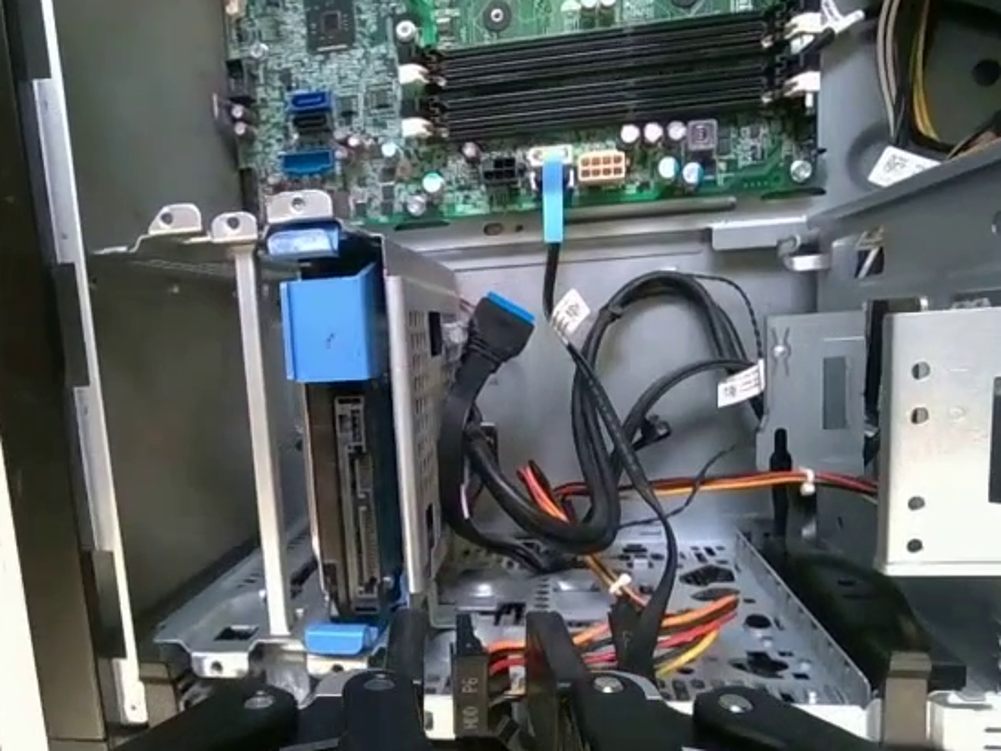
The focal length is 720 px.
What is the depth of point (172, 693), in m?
0.20
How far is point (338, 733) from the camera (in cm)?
10.4
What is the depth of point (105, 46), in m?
0.21
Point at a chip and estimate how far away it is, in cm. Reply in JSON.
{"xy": [335, 28], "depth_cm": 31.3}
